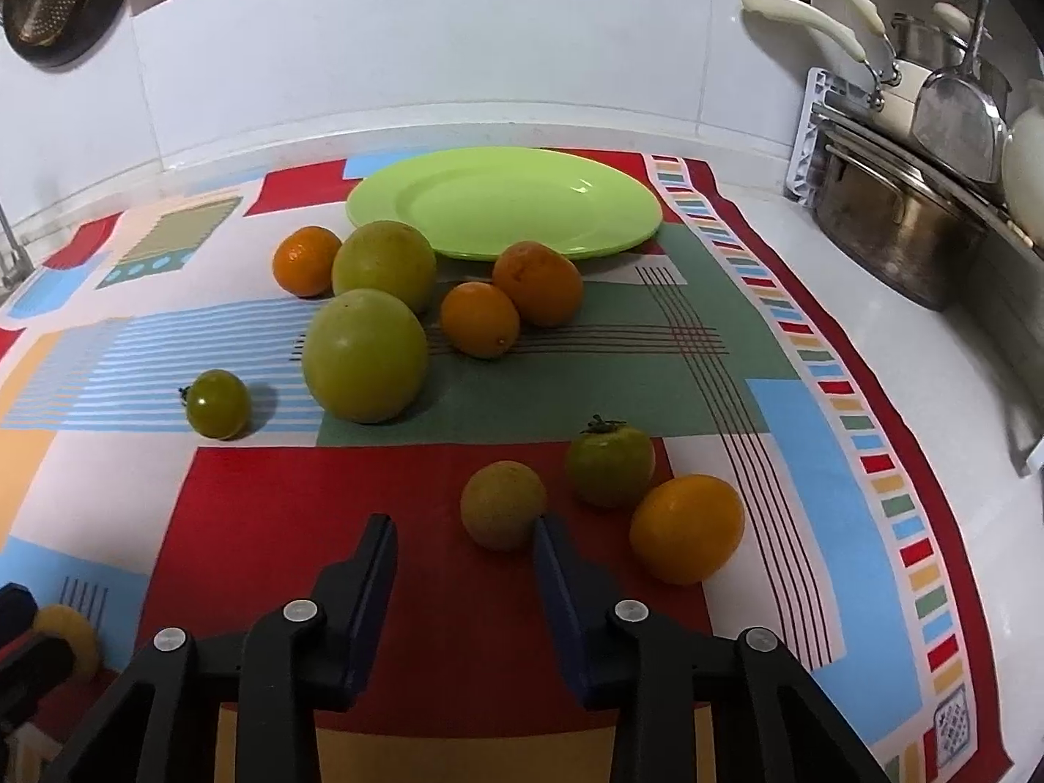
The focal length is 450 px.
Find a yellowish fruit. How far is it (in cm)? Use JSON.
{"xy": [504, 496], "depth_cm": 12.5}
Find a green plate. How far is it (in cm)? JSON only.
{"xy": [476, 202], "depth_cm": 30.8}
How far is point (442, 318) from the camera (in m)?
0.188
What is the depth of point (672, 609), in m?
0.118
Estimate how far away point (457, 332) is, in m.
0.184
